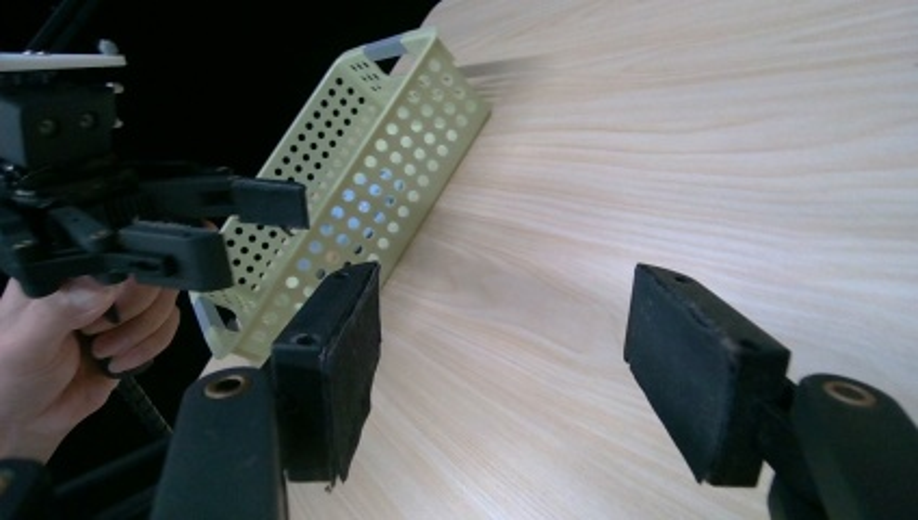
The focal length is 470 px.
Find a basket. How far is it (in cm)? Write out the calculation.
Position in the image: (377, 139)
Endpoints: (235, 354), (442, 48)
Size in the image = √((442 - 235)² + (354 - 48)²) = 369 px
True size ≈ 27.2 cm
Distance = focal length × true size / size in the image = 470 × 27.2 / 369 = 34.6 cm
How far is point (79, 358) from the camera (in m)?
0.238
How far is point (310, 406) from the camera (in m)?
0.069
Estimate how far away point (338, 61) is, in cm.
50.5
